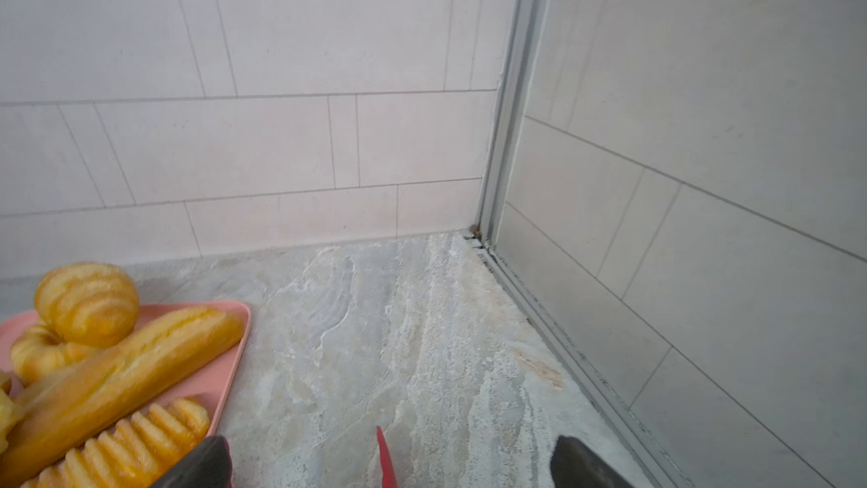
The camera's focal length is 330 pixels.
The straight-line distance between the gripper tips and the bread near (84, 297) is 31.0cm.
The forward distance from the fingertips along the gripper's pointing direction to the ridged baguette near (75, 405) is 11.3cm.
To line the gripper up with the ridged baguette near (75, 405), it needs to move 23.5cm left.
